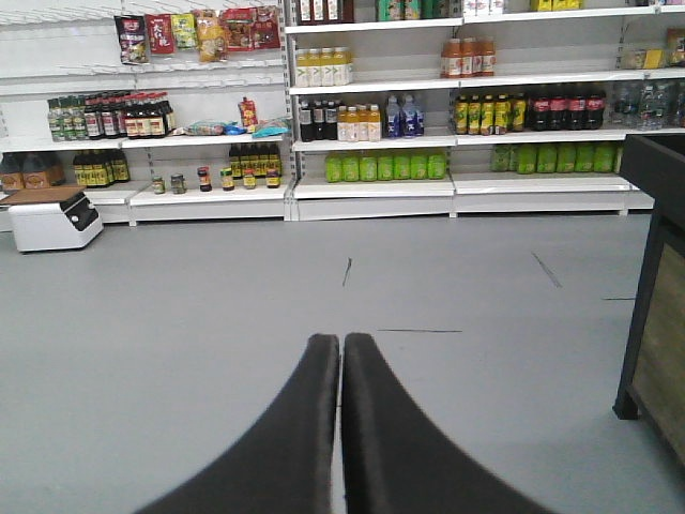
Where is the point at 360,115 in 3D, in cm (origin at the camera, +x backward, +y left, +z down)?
(-283.5, -11.4, -68.1)

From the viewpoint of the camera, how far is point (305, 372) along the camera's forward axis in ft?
0.319

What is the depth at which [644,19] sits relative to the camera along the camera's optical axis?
9.234 feet

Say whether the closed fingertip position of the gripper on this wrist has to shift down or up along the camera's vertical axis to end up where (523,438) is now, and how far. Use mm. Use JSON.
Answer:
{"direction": "down", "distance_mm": 478}

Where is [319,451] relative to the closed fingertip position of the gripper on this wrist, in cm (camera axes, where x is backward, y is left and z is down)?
(4.8, 0.3, -0.2)

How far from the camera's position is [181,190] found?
3.075 m

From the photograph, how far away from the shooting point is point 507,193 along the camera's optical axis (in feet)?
9.350

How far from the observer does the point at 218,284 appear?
229.5 cm

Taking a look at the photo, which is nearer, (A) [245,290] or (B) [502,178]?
(A) [245,290]

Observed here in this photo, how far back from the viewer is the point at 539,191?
2.831 m

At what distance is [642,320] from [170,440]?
125.0cm

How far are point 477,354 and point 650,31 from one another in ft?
7.295

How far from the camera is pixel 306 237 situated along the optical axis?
9.043 feet

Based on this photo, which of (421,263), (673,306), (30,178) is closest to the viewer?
(673,306)

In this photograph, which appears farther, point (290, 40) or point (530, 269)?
point (290, 40)

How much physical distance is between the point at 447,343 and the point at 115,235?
201.1 centimetres

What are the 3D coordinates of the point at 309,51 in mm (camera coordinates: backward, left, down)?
(-2763, 151, -991)

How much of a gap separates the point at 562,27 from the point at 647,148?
2.052 metres

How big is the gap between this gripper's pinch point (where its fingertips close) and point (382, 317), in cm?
187.5

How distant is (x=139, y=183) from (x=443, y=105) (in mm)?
1914

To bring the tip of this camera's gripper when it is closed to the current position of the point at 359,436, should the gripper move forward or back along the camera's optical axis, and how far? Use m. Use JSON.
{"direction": "back", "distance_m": 0.036}

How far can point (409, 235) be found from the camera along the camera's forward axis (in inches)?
106.91

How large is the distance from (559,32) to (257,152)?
180.3cm

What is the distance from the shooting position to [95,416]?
154.3cm

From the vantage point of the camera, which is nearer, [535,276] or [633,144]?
[633,144]

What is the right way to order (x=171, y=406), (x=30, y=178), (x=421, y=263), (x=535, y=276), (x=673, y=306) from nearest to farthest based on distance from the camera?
(x=673, y=306), (x=171, y=406), (x=535, y=276), (x=421, y=263), (x=30, y=178)

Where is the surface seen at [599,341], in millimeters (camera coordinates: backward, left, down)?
(-1761, -864, 328)
